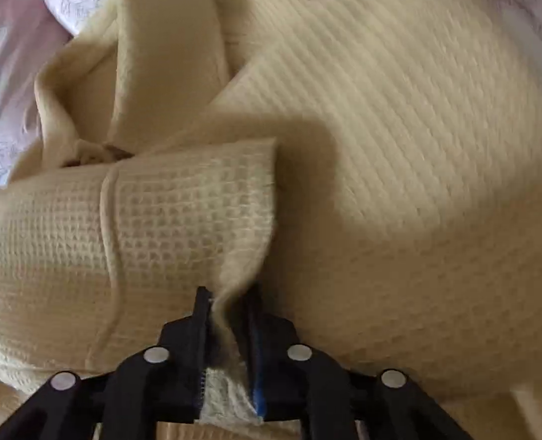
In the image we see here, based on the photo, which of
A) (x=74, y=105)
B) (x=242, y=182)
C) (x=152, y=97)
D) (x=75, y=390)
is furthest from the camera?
(x=74, y=105)

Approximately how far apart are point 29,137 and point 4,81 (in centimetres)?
9.0

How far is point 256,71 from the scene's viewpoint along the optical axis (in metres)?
0.137

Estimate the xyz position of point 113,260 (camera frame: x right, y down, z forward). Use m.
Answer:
(-0.063, 0.016, 0.111)

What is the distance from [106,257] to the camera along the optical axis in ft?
0.366

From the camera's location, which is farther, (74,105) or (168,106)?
(74,105)

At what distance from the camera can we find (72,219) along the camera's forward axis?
113 millimetres

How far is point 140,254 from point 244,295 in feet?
0.144

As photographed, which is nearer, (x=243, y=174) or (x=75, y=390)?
(x=75, y=390)

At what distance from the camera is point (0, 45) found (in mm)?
216

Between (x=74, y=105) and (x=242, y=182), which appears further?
(x=74, y=105)

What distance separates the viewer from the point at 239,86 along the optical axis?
0.142 meters

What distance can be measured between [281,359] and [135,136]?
0.503 feet

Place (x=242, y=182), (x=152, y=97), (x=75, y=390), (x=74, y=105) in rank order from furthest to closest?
1. (x=74, y=105)
2. (x=152, y=97)
3. (x=242, y=182)
4. (x=75, y=390)

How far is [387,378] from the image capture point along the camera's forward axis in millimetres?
70

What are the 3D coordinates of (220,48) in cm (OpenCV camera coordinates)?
(-3.1, -11.7, 18.3)

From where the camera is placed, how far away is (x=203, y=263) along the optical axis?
0.112 metres

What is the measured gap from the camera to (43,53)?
25.3 cm

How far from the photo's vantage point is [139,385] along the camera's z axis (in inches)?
2.36

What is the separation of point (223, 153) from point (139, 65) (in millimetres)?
107

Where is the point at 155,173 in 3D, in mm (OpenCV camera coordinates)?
(-45, -19, 114)

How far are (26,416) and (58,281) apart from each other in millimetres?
85

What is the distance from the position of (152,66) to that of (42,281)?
0.143 metres
